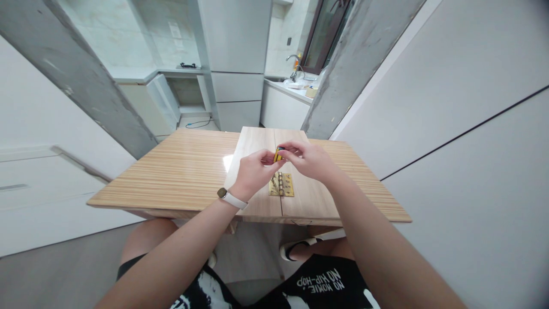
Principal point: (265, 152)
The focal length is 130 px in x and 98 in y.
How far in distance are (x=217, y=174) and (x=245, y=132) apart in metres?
0.323

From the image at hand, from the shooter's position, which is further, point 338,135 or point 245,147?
point 338,135

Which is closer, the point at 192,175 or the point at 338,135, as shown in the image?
the point at 192,175

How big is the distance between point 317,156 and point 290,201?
21.8 cm

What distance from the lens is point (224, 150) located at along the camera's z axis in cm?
53.2

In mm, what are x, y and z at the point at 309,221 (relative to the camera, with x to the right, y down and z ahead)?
(147, 303, 444)

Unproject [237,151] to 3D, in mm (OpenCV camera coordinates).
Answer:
(-114, -8, 539)

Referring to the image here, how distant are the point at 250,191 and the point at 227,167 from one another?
23.4 centimetres

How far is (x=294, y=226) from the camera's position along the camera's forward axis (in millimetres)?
975

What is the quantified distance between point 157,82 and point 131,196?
1763 mm

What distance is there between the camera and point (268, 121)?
70.36 inches

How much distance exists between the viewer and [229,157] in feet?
1.641

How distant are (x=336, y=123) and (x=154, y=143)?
0.949 meters

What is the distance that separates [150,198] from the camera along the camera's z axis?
0.366 metres

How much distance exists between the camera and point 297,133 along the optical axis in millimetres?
696

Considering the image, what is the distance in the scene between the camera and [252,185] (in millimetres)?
266

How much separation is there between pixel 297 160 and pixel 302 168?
0.023 metres

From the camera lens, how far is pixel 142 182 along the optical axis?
40.4cm

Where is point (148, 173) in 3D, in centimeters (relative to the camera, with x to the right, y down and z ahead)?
(-37.3, 9.0, 42.6)

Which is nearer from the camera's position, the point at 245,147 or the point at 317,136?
the point at 245,147

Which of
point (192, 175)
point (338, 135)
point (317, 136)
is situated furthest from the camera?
point (317, 136)

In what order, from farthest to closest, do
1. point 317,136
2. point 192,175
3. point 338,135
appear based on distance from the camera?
point 317,136 > point 338,135 > point 192,175

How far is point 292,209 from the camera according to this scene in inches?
14.03
